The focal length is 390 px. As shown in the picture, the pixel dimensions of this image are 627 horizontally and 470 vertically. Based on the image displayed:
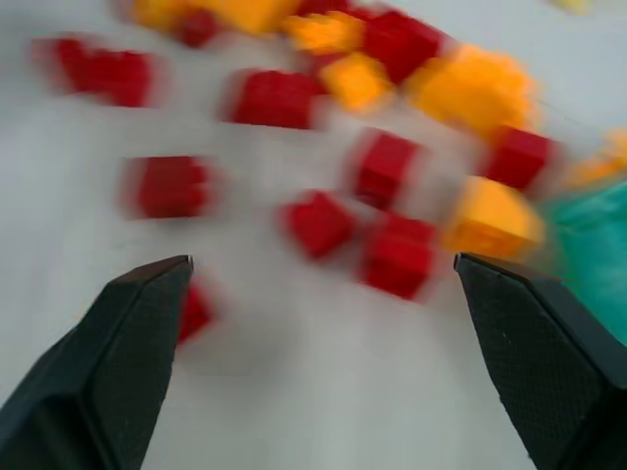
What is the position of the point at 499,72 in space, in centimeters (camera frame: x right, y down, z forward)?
(11.0, -9.4, 22.1)

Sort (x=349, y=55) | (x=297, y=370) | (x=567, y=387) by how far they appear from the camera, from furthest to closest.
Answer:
(x=349, y=55)
(x=297, y=370)
(x=567, y=387)

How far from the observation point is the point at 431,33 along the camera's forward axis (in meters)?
0.227

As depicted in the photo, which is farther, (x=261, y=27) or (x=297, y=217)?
(x=261, y=27)

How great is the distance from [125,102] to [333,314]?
0.522 feet

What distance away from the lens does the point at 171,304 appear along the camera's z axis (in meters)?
0.089

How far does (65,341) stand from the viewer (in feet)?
0.206

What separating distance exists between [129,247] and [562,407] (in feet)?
0.538

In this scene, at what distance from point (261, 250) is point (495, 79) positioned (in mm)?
165

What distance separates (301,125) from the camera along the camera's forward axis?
219mm

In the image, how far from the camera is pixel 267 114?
21.1 centimetres

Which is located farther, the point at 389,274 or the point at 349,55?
the point at 349,55

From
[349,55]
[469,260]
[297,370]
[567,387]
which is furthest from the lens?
[349,55]

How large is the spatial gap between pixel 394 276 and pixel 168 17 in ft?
0.702

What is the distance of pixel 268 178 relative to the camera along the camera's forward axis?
0.203m

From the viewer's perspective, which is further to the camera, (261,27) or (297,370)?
(261,27)

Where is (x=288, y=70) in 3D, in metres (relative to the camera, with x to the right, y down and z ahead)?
(-0.013, -0.104, 0.244)

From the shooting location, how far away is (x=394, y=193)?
189 mm

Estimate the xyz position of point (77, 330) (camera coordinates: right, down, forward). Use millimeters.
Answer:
(-39, 16, 64)

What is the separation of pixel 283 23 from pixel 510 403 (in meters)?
0.253

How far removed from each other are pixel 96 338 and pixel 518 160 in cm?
20.8

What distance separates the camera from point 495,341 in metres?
0.084

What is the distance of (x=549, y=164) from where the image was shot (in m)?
0.198
